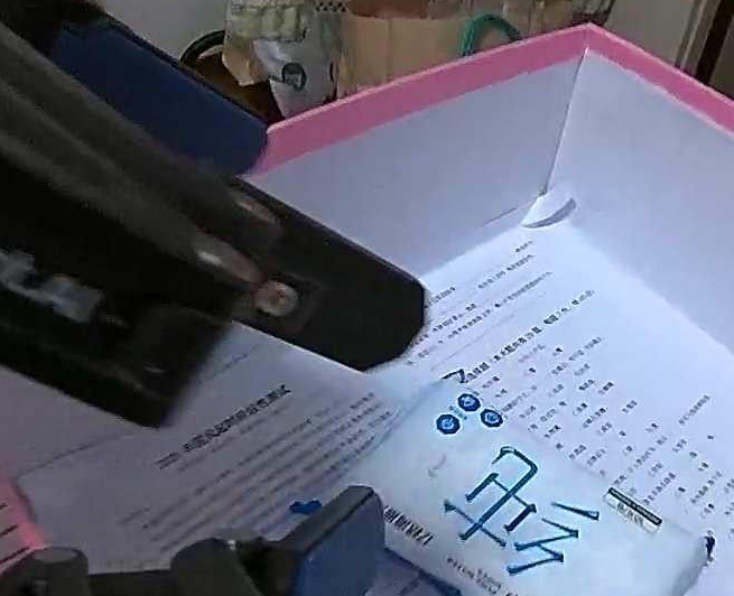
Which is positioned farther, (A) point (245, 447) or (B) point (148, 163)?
(A) point (245, 447)

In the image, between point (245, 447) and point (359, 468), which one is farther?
point (245, 447)

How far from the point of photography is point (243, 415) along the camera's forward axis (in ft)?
1.04

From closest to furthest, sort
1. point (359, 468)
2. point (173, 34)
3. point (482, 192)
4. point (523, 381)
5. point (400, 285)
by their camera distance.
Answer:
point (400, 285) < point (359, 468) < point (523, 381) < point (482, 192) < point (173, 34)

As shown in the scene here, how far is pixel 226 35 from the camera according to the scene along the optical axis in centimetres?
157.7

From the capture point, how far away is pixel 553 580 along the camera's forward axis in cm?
25.4

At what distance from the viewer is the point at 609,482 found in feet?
1.01

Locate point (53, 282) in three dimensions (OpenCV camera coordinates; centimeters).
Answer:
(-2.9, -0.1, 7.4)

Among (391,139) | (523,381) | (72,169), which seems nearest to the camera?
(72,169)

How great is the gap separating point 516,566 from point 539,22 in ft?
3.40

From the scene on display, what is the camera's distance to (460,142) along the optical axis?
0.34 m

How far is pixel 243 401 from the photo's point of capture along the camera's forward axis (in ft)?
1.06

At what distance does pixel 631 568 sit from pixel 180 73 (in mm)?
205

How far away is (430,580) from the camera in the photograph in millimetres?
269

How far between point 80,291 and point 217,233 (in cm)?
2.7

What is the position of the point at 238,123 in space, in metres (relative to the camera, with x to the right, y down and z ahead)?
(-0.031, -0.041, 0.194)

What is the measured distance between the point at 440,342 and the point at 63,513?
0.564 ft

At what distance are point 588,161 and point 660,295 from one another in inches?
2.83

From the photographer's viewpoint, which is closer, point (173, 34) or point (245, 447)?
point (245, 447)

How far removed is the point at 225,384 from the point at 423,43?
2.809 ft

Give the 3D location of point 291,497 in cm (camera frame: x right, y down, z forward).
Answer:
(-2.8, 7.1, 29.4)

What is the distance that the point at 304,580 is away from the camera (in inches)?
4.09

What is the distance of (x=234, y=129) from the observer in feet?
0.64
